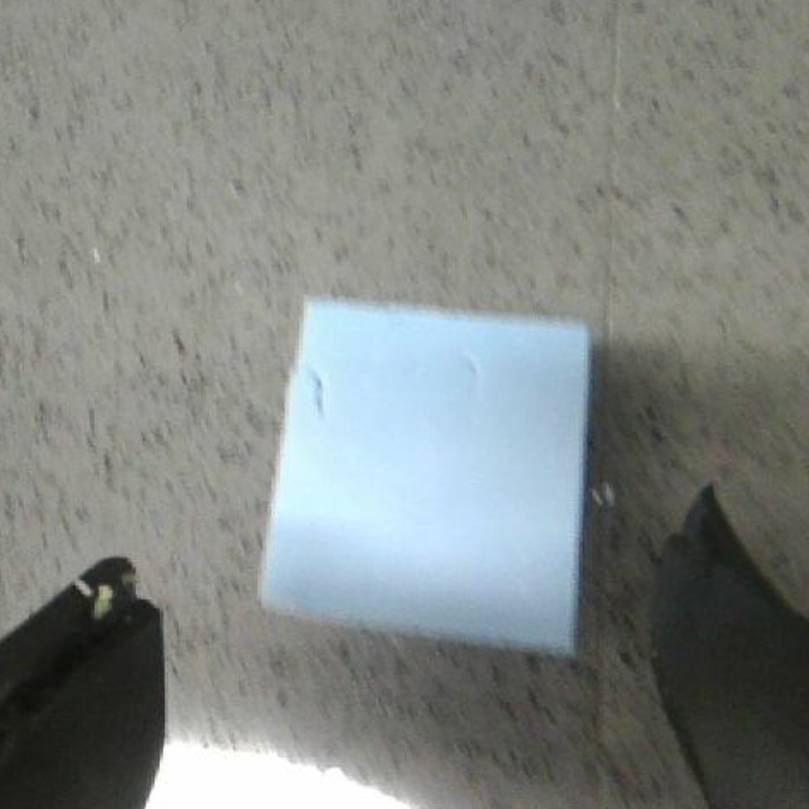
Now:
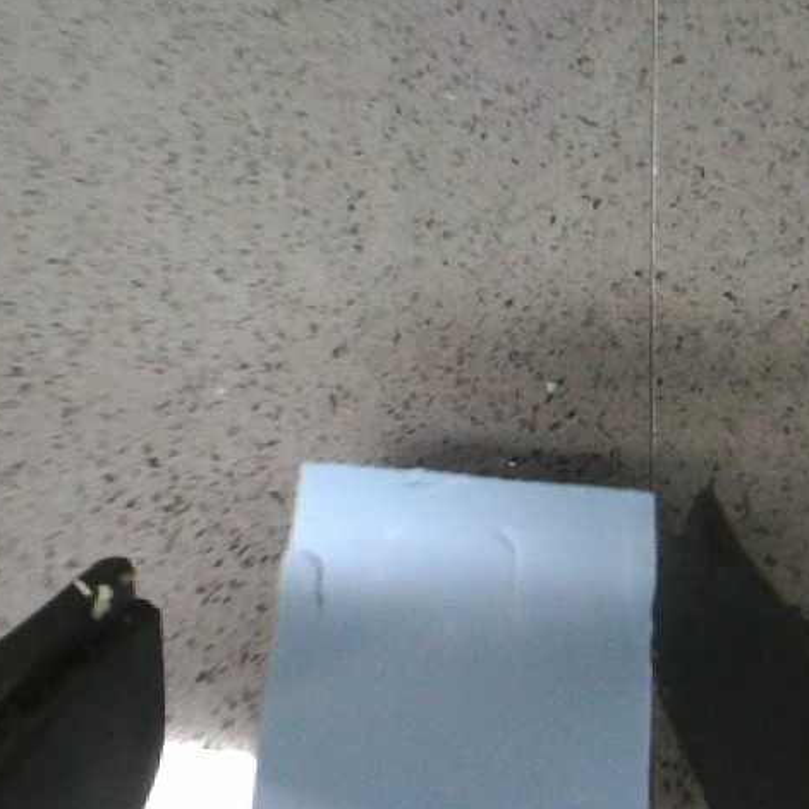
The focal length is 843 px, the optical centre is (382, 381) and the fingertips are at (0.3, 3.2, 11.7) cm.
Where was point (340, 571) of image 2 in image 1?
[336, 390]
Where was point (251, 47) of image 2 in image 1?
out of view
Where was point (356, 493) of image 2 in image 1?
[350, 328]
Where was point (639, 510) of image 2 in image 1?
[578, 344]
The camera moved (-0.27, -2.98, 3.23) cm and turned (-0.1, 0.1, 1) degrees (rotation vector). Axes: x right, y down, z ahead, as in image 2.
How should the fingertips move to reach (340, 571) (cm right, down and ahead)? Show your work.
Match in image 1: (336, 390)
Lens distortion: small
Without the rotation = (336, 390) rotated by (0.1, -0.1, -1) degrees = (335, 389)
Disparity in y = 389 - 571 = -182 px
Pixels from centre = 389 - 381 = 8 px
Depth = (focal length · move down - pixels from centre · move ahead) / disparity = (843 · (-2.98) - 8 · 3.23) / (-182) = (-2512.14 - 25.84) / (-182) = -2537.98 / (-182) = 13.9 cm
Right of the camera = (x - centre x) · depth / focal length = (340 - 382) · 13.9 / 843 = -0.7 cm
Down from the camera = (y - centre y) · depth / focal length = (571 - 381) · 13.9 / 843 = 3.1 cm
From the fingertips = (right, down, depth) - fingertips = (-0.7, 3.1, 13.9) - (0.3, 3.2, 11.7) = (-1.0, -0.1, 2.2) cm
Between the fingers? no
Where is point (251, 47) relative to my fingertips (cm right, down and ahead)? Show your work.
Match in image 1: out of view, so can't triangulate
Estimated depth ≈ 23.7 cm
Right of the camera = (x - centre x) · depth / focal length = (251 - 382) · 23.7 / 843 = -3.7 cm
Down from the camera = (y - centre y) · depth / focal length = (47 - 381) · 23.7 / 843 = -9.4 cm
From the fingertips = (right, down, depth) - fingertips = (-3.7, -9.4, 23.7) - (0.3, 3.2, 11.7) = (-4.0, -12.6, 12.0) cm
Between the fingers? no
